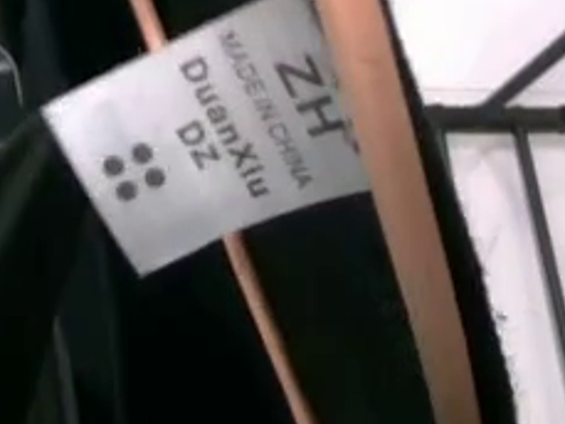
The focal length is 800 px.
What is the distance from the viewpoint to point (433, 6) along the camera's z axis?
1319 mm

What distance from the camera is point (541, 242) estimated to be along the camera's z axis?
1.250 metres

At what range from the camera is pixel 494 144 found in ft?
4.185

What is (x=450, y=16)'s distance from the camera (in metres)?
1.324

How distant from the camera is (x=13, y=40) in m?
0.305

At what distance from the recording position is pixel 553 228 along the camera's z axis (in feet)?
4.170

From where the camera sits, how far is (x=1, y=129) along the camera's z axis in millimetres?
313

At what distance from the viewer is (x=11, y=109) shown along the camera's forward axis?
1.020 feet

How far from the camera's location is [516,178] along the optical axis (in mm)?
1271
